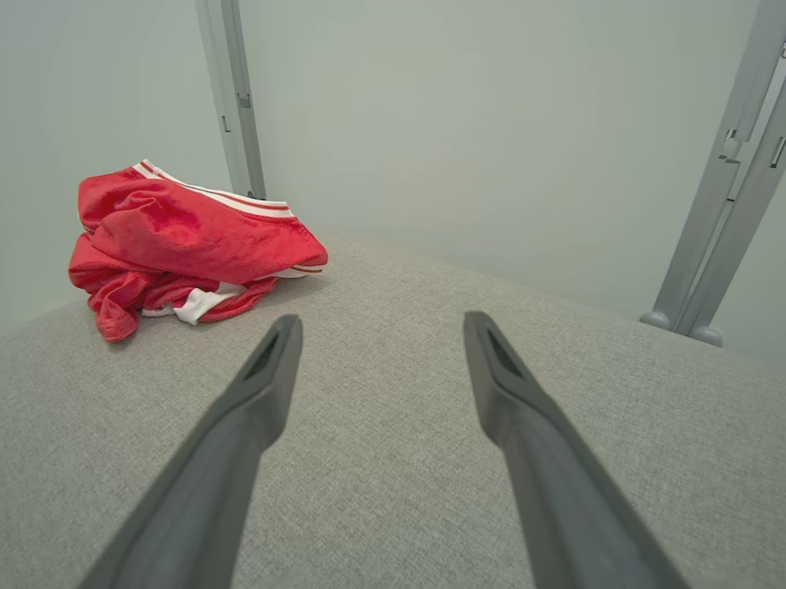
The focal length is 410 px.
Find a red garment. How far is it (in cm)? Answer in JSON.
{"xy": [187, 250], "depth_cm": 33.3}
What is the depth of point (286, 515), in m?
0.207
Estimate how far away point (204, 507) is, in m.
0.060
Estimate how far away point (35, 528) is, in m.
0.215
